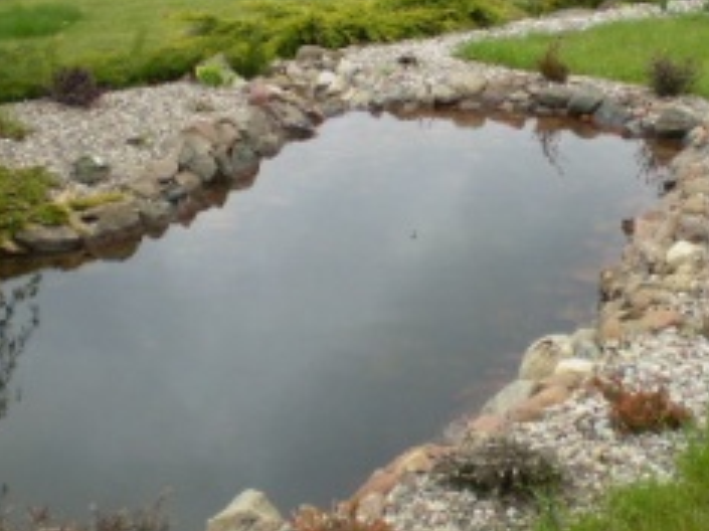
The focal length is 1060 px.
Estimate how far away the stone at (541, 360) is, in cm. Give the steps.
Edge pixels: (519, 379), (565, 334)
Physical span ~ 34.5 cm
Span in the image = sqrt((565 - 519)**2 + (379 - 334)**2) = 64 px
Distance = focal length * physical span / span in the image = 1060 * 34.5 / 64 = 571.4 cm
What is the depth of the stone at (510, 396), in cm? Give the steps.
Edge pixels: (480, 413), (534, 382)
Physical span ~ 30.9 cm
Span in the image = sqrt((534 - 480)**2 + (413 - 382)**2) = 62 px
Distance = focal length * physical span / span in the image = 1060 * 30.9 / 62 = 528.3 cm
